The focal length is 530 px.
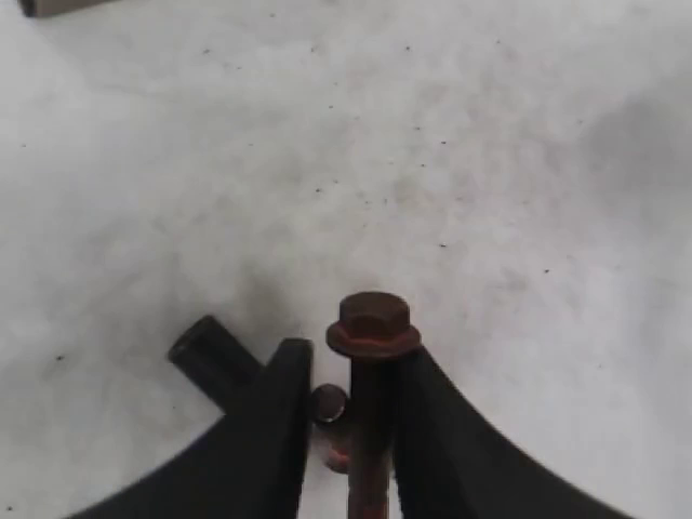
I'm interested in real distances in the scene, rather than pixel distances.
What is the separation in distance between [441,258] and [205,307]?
0.306 feet

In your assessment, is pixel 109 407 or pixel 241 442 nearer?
pixel 241 442

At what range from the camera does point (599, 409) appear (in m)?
0.236

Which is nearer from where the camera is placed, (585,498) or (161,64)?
(585,498)

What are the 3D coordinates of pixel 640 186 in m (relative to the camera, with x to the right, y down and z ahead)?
(0.148, -0.025, 0.271)

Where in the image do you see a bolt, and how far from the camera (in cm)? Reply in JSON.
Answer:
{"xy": [372, 325], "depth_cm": 10.6}

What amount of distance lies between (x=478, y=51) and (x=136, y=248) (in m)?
0.166

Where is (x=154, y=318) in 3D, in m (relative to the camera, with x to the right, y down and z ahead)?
(-0.059, 0.025, 0.163)

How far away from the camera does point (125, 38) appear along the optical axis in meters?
0.172

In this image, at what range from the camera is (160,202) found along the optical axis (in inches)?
6.63

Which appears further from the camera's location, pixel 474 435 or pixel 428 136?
pixel 428 136

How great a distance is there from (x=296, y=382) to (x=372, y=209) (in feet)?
0.373

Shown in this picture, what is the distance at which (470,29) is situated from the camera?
9.34 inches

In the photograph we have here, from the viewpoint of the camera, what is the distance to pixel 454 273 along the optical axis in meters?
0.213

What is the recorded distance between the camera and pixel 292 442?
88 mm

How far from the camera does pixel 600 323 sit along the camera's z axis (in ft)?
0.802

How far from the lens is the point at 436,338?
0.205m

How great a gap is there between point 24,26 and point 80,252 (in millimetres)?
69
